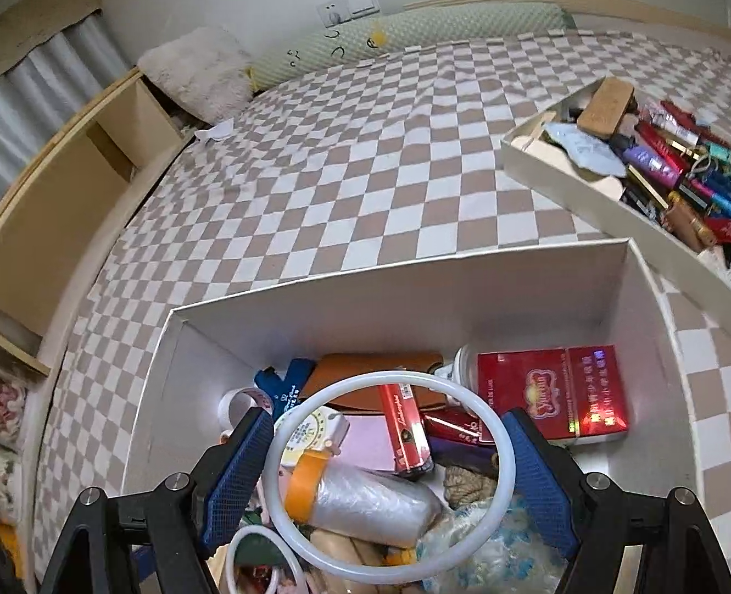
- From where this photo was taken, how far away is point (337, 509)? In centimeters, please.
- Depth: 15.5 cm.
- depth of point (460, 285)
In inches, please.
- Around 6.7 in.
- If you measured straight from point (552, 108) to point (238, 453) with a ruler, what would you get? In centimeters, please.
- 43.1 cm
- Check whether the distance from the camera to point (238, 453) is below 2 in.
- no
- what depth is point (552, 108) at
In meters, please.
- That's 0.309 m.
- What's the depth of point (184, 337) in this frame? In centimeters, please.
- 23.8 cm or so.
